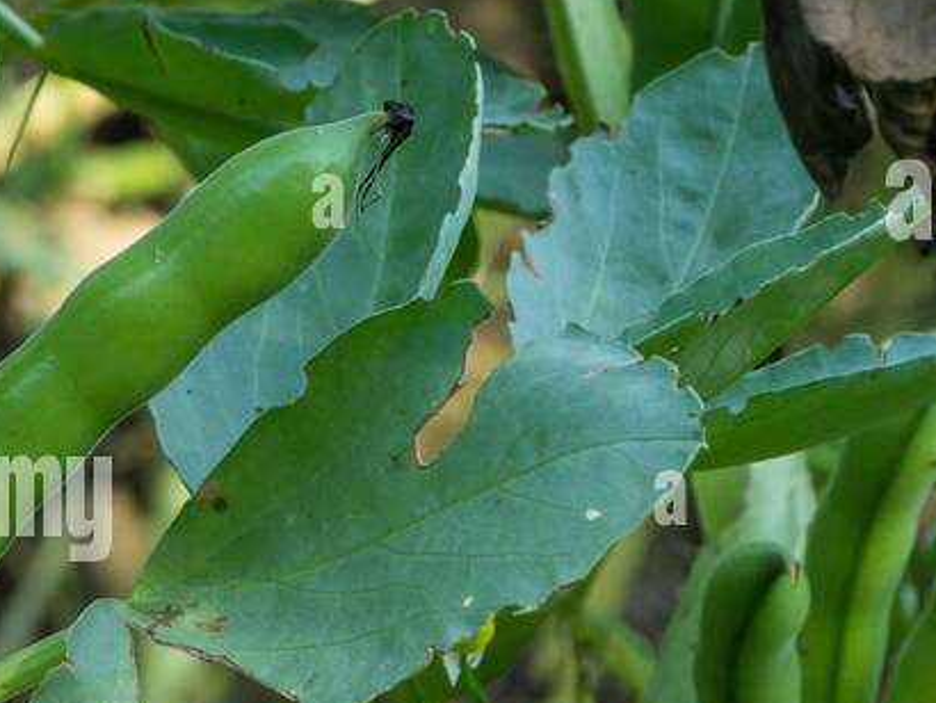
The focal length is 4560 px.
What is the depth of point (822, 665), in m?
0.680
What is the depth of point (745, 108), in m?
0.651
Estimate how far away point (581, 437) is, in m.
0.553
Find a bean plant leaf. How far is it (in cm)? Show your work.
Location: (409, 510)
Opposite edges: (156, 631), (670, 377)
Span in pixels = √((670 − 156)² + (631 − 377)²) = 573 px
True span ≈ 7.1 cm
Distance from the camera = focal length × true span ÷ span in pixels = 4560 × 7.1 ÷ 573 = 56.5 cm
